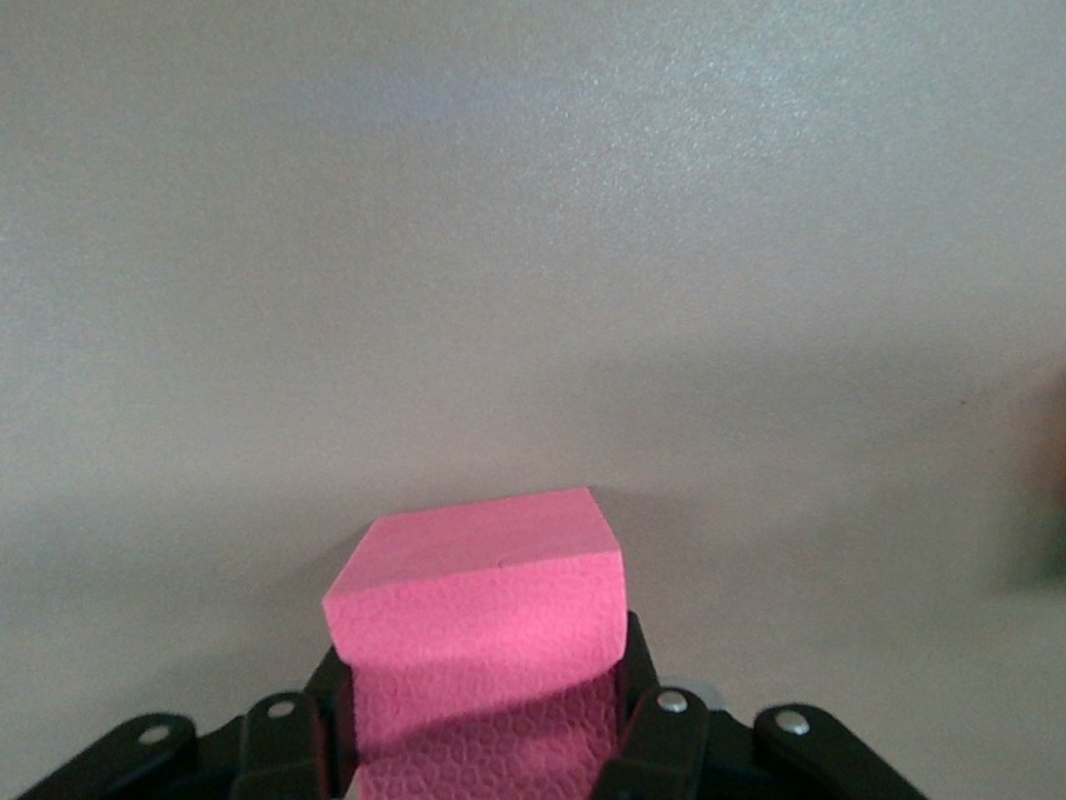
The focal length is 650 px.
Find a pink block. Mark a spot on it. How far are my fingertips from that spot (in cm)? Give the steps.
Where the fingertips would meet: pixel (494, 637), depth ≈ 16.4 cm
Pink block: pixel (475, 617), depth ≈ 12.9 cm
Ahead = object depth - fingertip depth = 12.9 - 16.4 = -3.5 cm
Right of the fingertips ≈ -0.2 cm
Down from the fingertips ≈ -1.7 cm
Straight-line distance = √(ahead² + right² + down²) = √((-3.5)² + (-0.2)² + (-1.7)²) = 3.9 cm
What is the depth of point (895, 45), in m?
0.180
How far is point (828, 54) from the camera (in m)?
0.178
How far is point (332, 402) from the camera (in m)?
0.180
